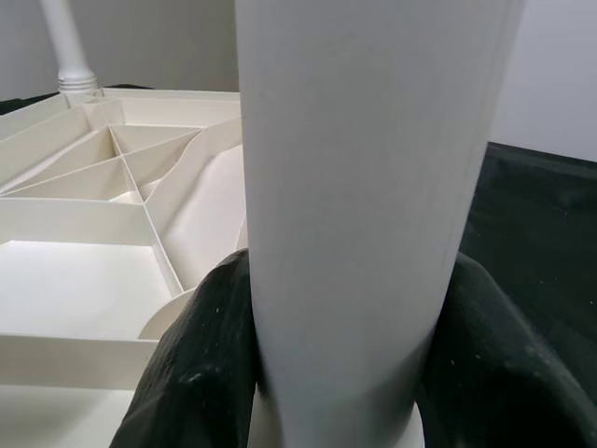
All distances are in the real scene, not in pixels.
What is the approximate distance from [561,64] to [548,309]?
327mm

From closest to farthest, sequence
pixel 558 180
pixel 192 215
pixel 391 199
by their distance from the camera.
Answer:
1. pixel 391 199
2. pixel 192 215
3. pixel 558 180

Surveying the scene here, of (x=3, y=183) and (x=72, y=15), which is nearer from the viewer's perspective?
(x=3, y=183)

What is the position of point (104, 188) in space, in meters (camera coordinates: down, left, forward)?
(-0.025, 0.155, 0.300)

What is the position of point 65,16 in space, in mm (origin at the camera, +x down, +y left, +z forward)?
(-243, 279, 450)

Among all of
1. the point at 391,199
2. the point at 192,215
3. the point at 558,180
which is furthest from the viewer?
the point at 558,180

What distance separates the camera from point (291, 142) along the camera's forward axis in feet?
0.176

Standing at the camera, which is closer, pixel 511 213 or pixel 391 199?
pixel 391 199

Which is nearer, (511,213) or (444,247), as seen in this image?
(444,247)

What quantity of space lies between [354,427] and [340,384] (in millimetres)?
11

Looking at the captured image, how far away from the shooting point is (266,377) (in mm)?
68

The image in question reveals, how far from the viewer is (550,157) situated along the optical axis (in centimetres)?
42.4

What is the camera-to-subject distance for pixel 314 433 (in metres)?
0.069

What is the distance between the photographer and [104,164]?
304 mm

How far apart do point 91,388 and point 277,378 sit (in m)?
0.114

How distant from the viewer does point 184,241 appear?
24.0cm

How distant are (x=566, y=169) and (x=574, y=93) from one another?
8.6 centimetres

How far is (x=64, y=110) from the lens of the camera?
17.65 inches

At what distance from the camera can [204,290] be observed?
6.8 cm

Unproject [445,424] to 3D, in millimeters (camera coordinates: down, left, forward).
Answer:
(33, -24, 60)

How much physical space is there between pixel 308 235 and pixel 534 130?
0.481 m

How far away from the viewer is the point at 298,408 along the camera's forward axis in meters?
0.067
